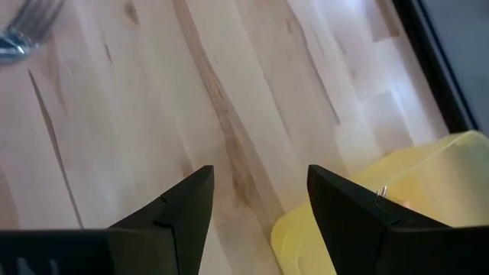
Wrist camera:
Should you shift left or right to be lined up with the slim dark grey metal fork?

left

Distance the end effector must still advance to come level with the slim dark grey metal fork in cm? Leave out the unit.

10.5

Looking through the gripper camera, what's the vertical distance between the gripper's aim line and the slim dark grey metal fork in cm? Leave out the unit. Positive means up.

6.1

